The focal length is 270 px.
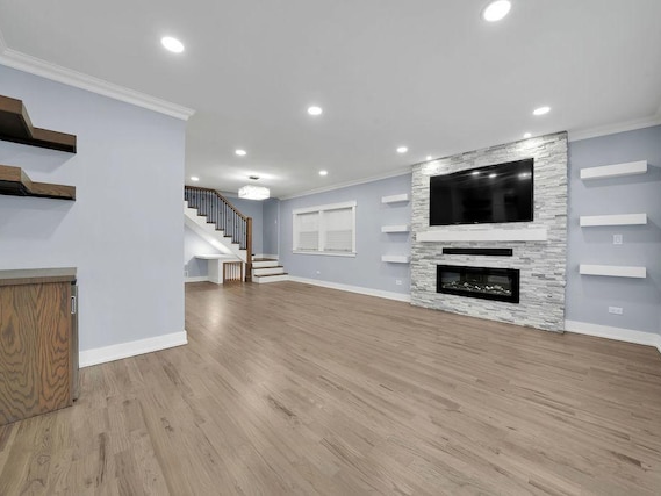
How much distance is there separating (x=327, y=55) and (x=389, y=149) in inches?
101

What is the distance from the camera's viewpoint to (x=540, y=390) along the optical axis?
232 centimetres

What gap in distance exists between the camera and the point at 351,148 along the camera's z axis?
4645 millimetres

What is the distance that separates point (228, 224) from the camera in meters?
8.59

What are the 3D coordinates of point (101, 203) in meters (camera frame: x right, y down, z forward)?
(-2.26, -0.44, 2.71)

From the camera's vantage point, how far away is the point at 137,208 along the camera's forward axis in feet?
9.57

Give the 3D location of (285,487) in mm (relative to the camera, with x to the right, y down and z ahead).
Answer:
(-225, 1178, 1353)

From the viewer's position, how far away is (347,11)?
6.14ft

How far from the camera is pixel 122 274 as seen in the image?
9.28ft

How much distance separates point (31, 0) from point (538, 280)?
5.91 metres

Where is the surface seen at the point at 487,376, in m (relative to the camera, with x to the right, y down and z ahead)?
(1.45, 1.19, 2.55)

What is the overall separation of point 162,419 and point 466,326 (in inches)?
154

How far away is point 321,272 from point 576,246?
5.62 m

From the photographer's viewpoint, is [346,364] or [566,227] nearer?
[346,364]

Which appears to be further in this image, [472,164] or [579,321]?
[472,164]

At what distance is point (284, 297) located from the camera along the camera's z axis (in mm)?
6138

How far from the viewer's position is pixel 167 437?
67.0 inches

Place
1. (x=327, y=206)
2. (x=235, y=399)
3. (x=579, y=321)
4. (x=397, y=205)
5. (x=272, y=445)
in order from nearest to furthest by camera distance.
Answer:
(x=272, y=445), (x=235, y=399), (x=579, y=321), (x=397, y=205), (x=327, y=206)

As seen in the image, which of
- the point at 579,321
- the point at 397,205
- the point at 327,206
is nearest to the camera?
the point at 579,321

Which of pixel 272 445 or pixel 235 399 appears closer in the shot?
pixel 272 445

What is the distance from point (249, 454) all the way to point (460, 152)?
5.09 meters

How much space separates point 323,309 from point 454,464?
3681 millimetres

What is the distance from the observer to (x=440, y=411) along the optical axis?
79.0 inches
